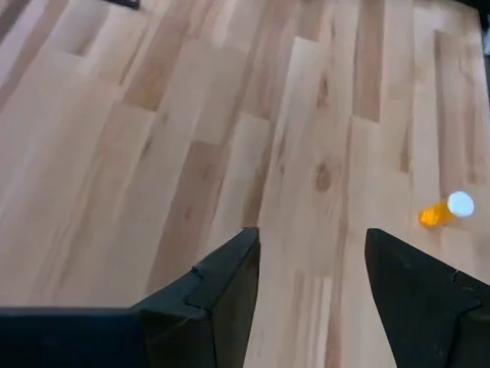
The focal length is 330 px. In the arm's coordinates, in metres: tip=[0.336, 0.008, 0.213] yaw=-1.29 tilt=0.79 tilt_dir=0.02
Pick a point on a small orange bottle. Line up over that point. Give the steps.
Small orange bottle: at (455, 208)
Spot straight below the gripper: (240, 299)
Error right in the image ~ 0.213 m
Error up in the image ~ 0.092 m
Image right, in the arm's axes = (cos(yaw), sin(yaw)) = (cos(-1.29), sin(-1.29)) = (0.277, -0.961)
Image up, in the arm's axes = (-sin(yaw), cos(yaw)) = (0.961, 0.277)
Move = error right * image right + error up * image up = 0.213 * (0.277, -0.961) + 0.092 * (0.961, 0.277) = (0.147, -0.179) m
New position = tip + move = (0.336, 0.008) + (0.147, -0.179) = (0.483, -0.171) m
Length of the move = sqrt(0.147**2 + (-0.179)**2) = 0.232 m
Lined up already (within 0.02 m)? 0.232 >= 0.02, so no
